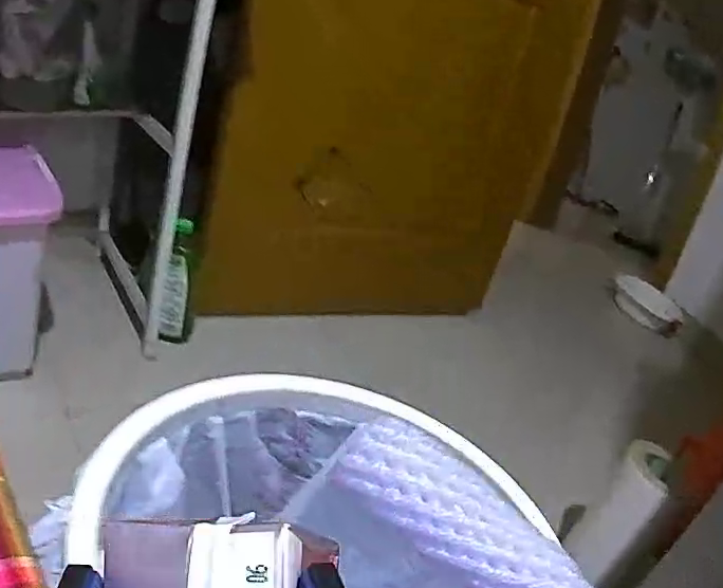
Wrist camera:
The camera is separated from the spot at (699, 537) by 0.66 m.
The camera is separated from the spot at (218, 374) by 1.17 m.
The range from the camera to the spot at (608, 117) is 2.96 m.
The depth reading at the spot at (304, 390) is 0.36 m.
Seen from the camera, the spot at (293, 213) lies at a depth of 1.30 m.
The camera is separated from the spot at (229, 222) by 1.23 m.
